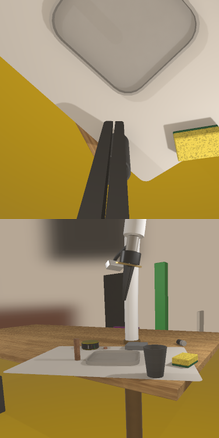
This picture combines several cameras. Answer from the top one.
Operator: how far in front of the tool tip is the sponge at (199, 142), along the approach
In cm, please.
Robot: About 15.1 cm.
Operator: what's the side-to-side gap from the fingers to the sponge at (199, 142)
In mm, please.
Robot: Right 142 mm.
